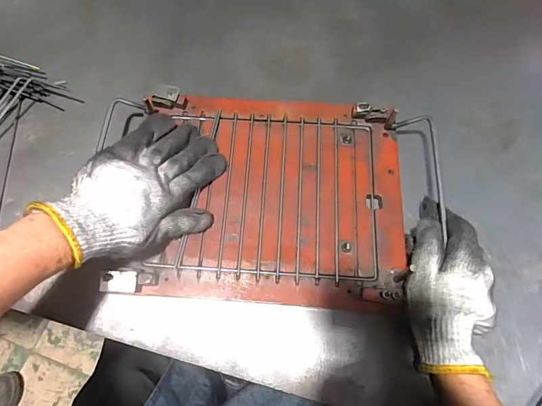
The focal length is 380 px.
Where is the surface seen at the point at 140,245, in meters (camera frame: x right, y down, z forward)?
(-0.123, 0.039, 0.353)

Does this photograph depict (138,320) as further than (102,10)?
No

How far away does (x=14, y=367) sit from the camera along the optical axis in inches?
39.24

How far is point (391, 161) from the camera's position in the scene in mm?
440

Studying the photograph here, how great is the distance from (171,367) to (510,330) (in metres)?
0.402

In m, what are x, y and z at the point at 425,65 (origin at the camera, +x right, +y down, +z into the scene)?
(0.210, -0.188, 0.525)

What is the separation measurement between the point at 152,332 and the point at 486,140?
44.1cm

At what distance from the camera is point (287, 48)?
0.537m

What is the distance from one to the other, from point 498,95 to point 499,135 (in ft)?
0.212

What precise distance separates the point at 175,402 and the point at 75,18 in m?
0.549

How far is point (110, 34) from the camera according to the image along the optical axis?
0.527 m

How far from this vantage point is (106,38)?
0.525m

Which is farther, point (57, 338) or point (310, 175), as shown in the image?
point (57, 338)

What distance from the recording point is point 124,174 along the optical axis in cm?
34.6

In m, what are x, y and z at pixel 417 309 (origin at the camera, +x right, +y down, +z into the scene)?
(0.130, 0.095, 0.344)

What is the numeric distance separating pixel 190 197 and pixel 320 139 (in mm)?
166

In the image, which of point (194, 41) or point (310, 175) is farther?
point (194, 41)

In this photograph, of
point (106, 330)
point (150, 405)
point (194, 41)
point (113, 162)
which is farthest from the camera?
point (194, 41)

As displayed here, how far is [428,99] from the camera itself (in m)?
0.498

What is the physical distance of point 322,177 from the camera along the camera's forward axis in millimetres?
432

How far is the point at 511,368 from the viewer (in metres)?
0.371

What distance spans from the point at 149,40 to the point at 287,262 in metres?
0.363

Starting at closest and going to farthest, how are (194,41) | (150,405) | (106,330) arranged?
(106,330) → (150,405) → (194,41)
